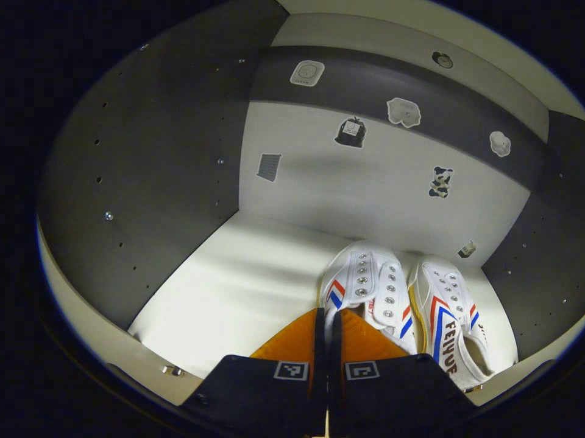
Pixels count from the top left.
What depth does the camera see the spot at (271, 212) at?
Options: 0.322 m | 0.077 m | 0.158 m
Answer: 0.322 m
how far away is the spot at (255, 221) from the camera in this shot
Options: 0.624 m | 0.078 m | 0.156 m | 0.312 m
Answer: 0.312 m
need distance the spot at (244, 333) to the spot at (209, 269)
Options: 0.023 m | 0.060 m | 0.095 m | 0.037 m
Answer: 0.095 m
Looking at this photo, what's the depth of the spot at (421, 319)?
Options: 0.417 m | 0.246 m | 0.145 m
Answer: 0.145 m
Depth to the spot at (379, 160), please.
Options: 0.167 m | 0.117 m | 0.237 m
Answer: 0.237 m
